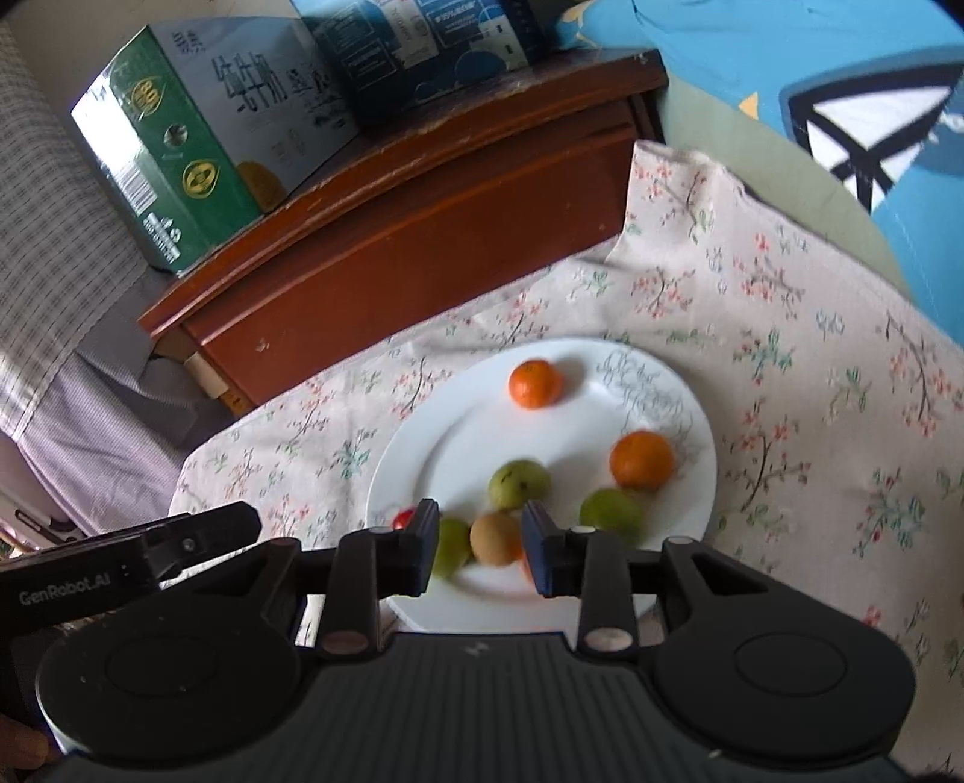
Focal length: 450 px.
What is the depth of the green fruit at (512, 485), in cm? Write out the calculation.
Actual size ≈ 3.3 cm
Opposite edges: (489, 494), (548, 472)
Size in the image = sqrt((548 - 489)^2 + (494 - 472)^2) = 63 px
Depth = focal length * actual size / size in the image = 450 * 3.3 / 63 = 23.6 cm
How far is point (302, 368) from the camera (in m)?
0.410
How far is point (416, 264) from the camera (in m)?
0.353
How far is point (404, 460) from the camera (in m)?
0.295
